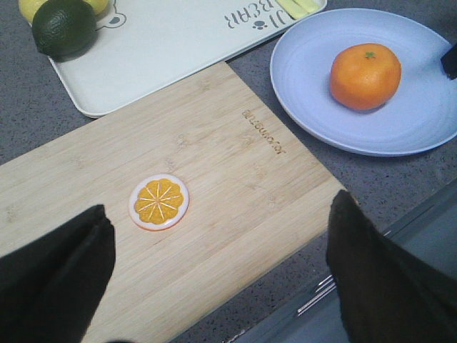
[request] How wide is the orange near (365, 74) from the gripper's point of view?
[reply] 7.3 centimetres
